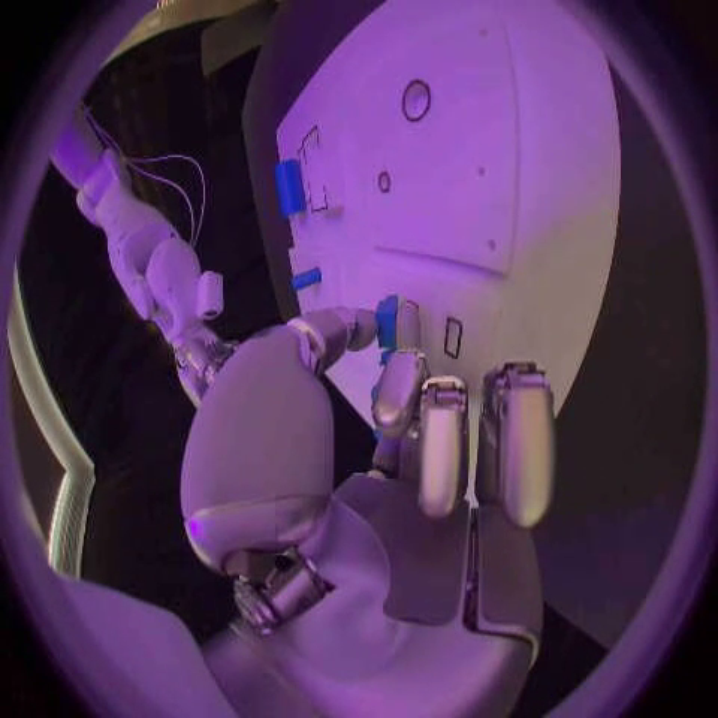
1. Kindly provide the distance between the point at (474, 320) and the point at (320, 244). (Unit: mm)
Estimated: 193 mm.
2. Kindly provide the distance between the point at (346, 368) and the point at (540, 347). (Unit: mm)
Estimated: 255 mm.
3. Kindly provide the distance between the point at (337, 160) and the point at (380, 259). (Unit: mm)
Estimated: 89 mm.
4. Distance of the point at (380, 259) from the lens (mm)?
It's 162 mm away.
5. The point at (337, 160) — depth (mm)?
153 mm from the camera.
